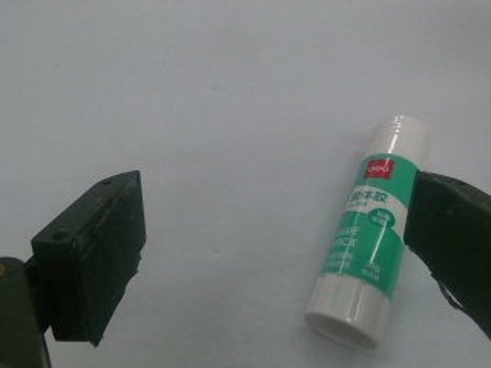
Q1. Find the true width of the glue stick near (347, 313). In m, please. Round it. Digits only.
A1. 0.02

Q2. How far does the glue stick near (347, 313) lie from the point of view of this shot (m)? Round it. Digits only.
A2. 0.10

